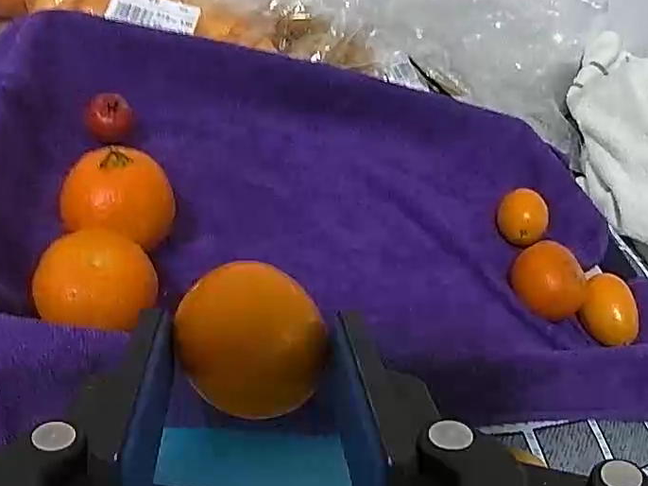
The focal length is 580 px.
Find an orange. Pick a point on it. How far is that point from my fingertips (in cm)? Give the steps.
Where the fingertips would meet: pixel (250, 326), depth: about 13.1 cm
Orange: pixel (250, 340), depth: about 11.2 cm
Ahead = object depth - fingertip depth = 11.2 - 13.1 = -1.9 cm
Right of the fingertips: about 0.0 cm
Down from the fingertips: about -0.2 cm
Distance = sqrt(ahead^2 + right^2 + down^2) = sqrt((-1.9)^2 + 0.0^2 + (-0.2)^2) = 1.9 cm
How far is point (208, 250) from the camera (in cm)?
23.6
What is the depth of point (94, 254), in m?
0.176
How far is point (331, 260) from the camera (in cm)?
25.6
